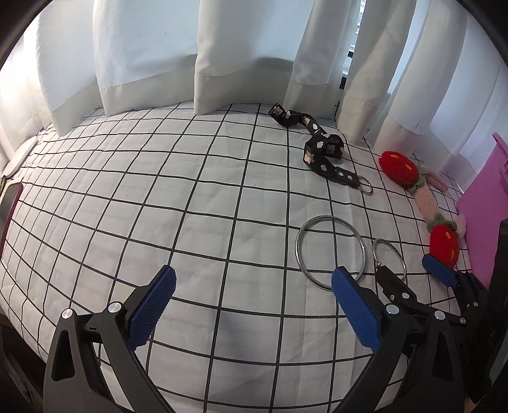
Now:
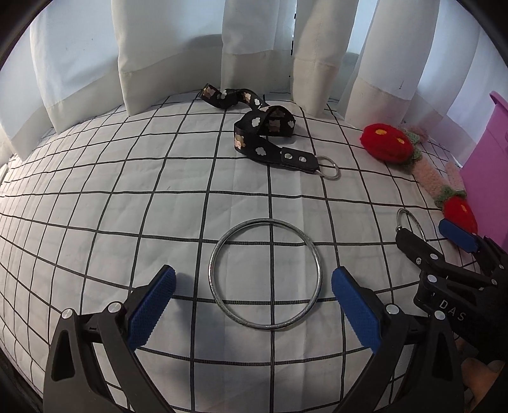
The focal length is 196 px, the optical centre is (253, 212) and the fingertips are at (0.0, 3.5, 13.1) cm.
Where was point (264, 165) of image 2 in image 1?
[324, 178]
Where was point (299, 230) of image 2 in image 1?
[351, 226]
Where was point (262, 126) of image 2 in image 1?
[323, 148]
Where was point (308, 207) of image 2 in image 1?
[354, 212]
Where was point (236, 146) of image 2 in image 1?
[305, 161]
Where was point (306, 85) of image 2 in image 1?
[352, 119]
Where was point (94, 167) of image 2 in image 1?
[170, 154]
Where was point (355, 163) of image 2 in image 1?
[382, 184]
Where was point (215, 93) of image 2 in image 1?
[282, 113]
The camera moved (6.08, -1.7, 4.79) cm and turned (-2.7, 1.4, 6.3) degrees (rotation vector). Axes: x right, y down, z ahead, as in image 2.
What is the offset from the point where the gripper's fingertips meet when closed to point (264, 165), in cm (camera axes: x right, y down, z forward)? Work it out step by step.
Same point in image 1: (324, 178)
Lens distortion: too large to triangulate
Depth ≈ 16.1 cm
Right of the camera = (x - centre x) * depth / focal length = (264 - 253) * 16.1 / 196 = 0.9 cm
Down from the camera = (y - centre y) * depth / focal length = (165 - 212) * 16.1 / 196 = -3.9 cm
Offset = (right, down, depth) - fingertips = (0.9, -3.9, 16.1) - (0.0, 3.5, 13.1) = (0.9, -7.4, 3.0) cm
Between the fingers? no
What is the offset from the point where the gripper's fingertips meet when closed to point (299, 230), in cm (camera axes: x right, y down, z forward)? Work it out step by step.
Same point in image 1: (351, 226)
Lens distortion: too large to triangulate
Depth ≈ 13.0 cm
Right of the camera = (x - centre x) * depth / focal length = (299 - 253) * 13.0 / 196 = 3.1 cm
Down from the camera = (y - centre y) * depth / focal length = (230 - 212) * 13.0 / 196 = 1.2 cm
Offset = (right, down, depth) - fingertips = (3.1, 1.2, 13.0) - (0.0, 3.5, 13.1) = (3.1, -2.3, -0.1) cm
Between the fingers? no
